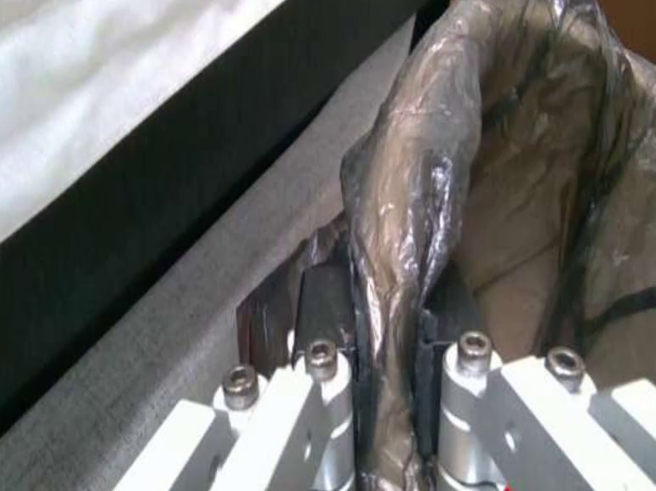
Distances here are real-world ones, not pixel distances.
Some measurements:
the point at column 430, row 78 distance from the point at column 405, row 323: 0.06 metres
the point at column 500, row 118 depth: 0.18 metres
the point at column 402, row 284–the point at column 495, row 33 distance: 0.09 metres
